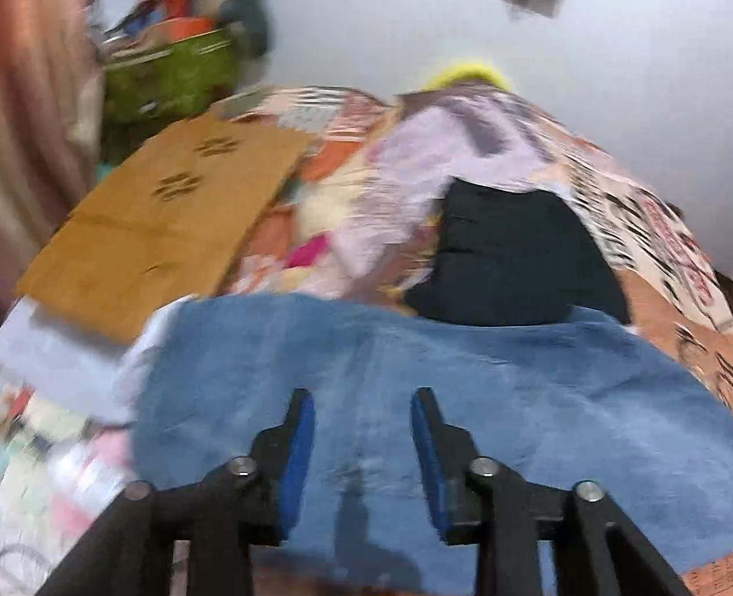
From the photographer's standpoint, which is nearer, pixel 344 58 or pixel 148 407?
pixel 148 407

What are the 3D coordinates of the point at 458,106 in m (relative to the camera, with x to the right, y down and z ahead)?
(0.177, -0.369, 0.600)

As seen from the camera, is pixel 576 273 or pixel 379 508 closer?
pixel 379 508

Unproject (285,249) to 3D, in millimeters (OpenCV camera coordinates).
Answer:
(-113, -69, 487)

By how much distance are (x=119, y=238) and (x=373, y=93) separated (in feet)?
4.20

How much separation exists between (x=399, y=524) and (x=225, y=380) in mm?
138

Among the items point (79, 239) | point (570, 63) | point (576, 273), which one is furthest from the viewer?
point (570, 63)

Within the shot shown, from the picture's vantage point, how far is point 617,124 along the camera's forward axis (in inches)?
45.00

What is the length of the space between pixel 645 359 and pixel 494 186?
36.9cm

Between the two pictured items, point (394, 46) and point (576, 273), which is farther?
point (394, 46)

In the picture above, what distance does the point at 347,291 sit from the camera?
12.94 inches

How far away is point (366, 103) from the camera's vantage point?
81.9 centimetres

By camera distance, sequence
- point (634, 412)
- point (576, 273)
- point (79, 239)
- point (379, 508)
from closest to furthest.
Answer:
point (379, 508)
point (634, 412)
point (576, 273)
point (79, 239)

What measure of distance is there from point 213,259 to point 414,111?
1.590 feet

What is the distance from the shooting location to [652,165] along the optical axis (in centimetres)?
120.6

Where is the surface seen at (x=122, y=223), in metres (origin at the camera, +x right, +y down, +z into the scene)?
(-0.355, -0.113, 0.425)

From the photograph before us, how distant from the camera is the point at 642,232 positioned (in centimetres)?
49.1

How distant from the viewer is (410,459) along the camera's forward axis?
0.658 ft

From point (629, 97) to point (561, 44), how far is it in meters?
0.39

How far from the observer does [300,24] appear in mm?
1137

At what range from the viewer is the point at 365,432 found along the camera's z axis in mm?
206

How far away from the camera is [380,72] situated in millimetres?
1269

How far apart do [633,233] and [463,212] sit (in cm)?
34.3
